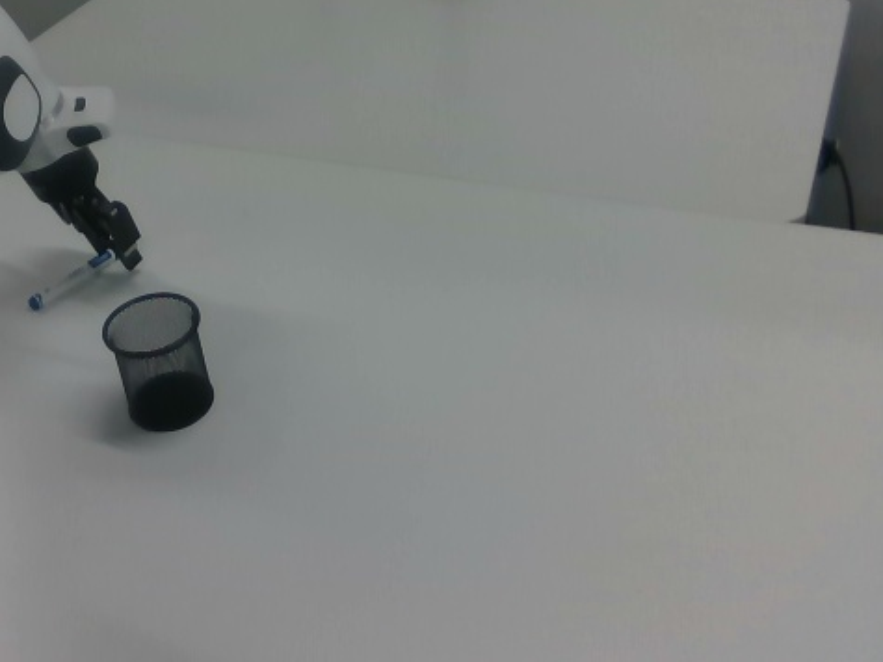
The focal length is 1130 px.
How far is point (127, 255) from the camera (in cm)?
124.0
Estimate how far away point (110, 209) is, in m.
1.180
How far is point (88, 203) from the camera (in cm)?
118.5
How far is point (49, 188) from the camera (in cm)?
116.3
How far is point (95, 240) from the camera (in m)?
1.290
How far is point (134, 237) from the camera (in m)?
1.217
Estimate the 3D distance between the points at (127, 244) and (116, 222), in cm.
4.0
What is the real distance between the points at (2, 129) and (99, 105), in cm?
14.5
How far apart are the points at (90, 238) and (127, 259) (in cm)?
6.3
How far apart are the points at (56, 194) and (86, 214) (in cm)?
5.2
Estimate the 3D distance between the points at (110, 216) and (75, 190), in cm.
4.5
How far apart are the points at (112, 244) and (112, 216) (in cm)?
5.7
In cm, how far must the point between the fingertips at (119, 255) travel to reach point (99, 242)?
3.0
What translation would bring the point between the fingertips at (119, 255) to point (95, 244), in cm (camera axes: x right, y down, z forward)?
-2.9, -1.3, 0.6
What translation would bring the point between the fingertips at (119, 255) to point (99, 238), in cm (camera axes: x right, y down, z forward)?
-2.5, -1.9, 0.8
